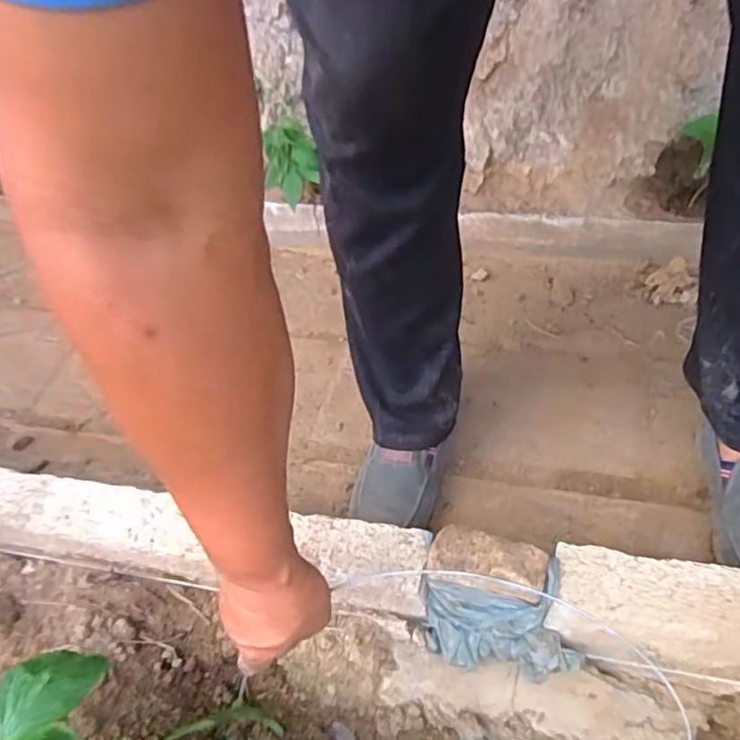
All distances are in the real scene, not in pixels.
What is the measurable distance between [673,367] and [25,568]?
36.26 inches

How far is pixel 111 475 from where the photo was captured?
922 millimetres

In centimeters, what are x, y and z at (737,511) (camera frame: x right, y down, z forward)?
(42.0, 16.3, 63.3)

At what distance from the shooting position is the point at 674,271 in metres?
1.003

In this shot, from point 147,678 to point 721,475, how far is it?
698mm

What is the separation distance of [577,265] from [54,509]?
0.879 meters

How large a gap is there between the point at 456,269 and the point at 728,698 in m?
0.526

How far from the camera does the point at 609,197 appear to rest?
1055mm

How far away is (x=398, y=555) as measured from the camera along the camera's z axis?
60.5 cm

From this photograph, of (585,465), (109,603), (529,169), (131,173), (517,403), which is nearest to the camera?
(131,173)

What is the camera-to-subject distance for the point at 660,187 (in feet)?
3.612

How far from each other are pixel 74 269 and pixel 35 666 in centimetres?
32.4

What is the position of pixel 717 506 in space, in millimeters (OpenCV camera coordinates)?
(408, 161, 655)

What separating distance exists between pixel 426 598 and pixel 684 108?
2.913 ft

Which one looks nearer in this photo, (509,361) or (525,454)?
(525,454)

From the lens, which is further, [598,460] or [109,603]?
[598,460]

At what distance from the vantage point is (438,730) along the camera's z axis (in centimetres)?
61.6

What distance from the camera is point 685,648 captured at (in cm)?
52.1

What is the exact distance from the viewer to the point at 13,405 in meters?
1.087

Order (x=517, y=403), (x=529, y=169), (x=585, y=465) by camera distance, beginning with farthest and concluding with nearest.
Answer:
(x=529, y=169)
(x=517, y=403)
(x=585, y=465)

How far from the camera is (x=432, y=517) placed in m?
0.768

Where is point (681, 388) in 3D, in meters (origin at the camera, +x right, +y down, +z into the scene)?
(0.458, 0.033, 0.855)

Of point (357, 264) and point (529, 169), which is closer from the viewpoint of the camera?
point (357, 264)
